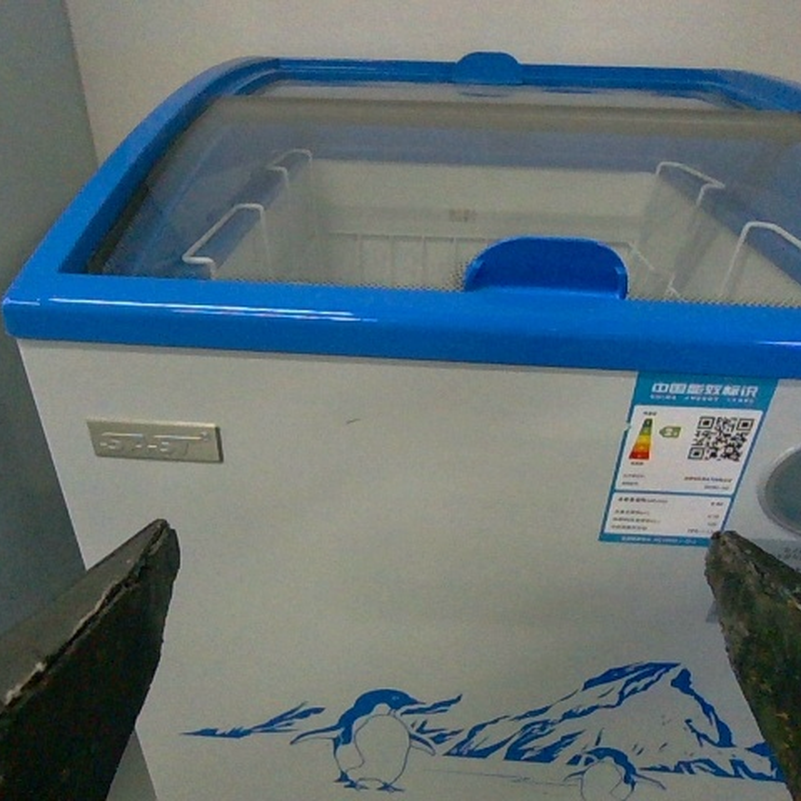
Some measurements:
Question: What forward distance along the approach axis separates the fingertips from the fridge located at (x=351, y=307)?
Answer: It's 0.210 m.

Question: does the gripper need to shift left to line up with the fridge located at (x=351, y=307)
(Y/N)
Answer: Y

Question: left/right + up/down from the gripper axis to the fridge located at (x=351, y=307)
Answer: Shift 0.022 m left and 0.043 m down.

